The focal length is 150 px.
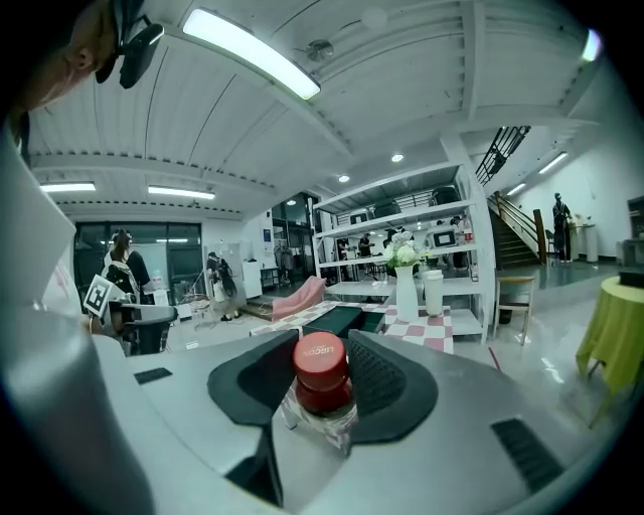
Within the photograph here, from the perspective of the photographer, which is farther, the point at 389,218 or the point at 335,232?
the point at 335,232

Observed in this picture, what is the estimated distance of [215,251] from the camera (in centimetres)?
352.2

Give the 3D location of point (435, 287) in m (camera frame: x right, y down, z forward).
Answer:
(0.459, 0.121, 0.544)

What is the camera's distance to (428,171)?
128.3 cm

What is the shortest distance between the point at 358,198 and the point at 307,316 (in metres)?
1.74

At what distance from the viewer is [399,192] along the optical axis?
73.30 inches

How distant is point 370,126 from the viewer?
1.78 metres

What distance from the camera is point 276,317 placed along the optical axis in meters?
1.56

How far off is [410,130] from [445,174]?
3.513 ft

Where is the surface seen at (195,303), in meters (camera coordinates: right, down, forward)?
(-3.218, 1.134, 3.059)

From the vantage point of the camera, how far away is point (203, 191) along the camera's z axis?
7.462 feet

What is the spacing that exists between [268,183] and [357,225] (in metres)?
2.50

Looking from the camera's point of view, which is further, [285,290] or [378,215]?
[285,290]

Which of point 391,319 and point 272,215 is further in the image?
point 272,215

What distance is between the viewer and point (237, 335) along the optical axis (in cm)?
233.7

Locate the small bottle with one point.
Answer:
[322,374]

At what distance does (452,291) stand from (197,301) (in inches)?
195.70

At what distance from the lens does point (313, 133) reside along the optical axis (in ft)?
6.11
